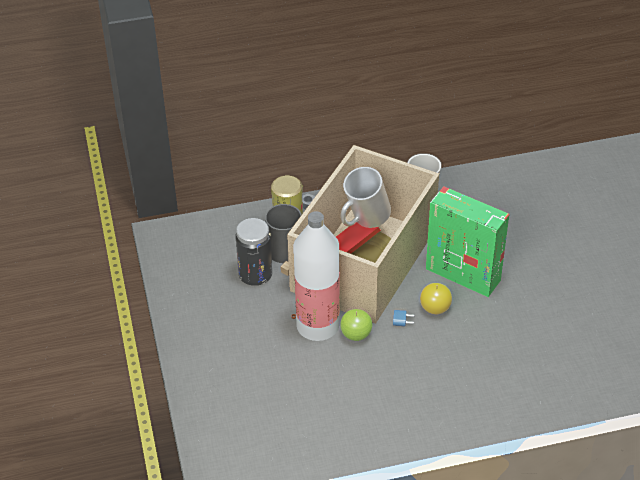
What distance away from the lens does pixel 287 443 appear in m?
2.484

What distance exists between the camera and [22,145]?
443.1 centimetres

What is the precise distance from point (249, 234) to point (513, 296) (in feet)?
1.856

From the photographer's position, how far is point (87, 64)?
4.731 meters

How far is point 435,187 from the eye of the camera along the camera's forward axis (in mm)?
2757

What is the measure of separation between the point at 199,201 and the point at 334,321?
1.673 meters

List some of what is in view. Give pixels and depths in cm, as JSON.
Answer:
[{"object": "block", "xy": [355, 237], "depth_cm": 278.5}, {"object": "box", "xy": [466, 241], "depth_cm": 266.0}]

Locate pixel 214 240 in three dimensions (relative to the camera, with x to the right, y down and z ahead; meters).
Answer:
(-0.230, 0.001, 2.857)

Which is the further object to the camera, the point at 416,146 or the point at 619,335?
the point at 416,146

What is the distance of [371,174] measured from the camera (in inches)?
107.42

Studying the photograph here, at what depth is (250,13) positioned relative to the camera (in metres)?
4.933

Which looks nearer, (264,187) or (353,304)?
(353,304)

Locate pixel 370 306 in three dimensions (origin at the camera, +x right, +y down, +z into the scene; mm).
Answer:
(102, 135, 2657)

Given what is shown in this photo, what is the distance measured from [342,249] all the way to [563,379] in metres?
0.542

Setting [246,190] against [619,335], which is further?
[246,190]

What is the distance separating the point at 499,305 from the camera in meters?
2.718

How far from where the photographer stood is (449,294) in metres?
2.676

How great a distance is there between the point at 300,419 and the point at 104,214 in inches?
21.46
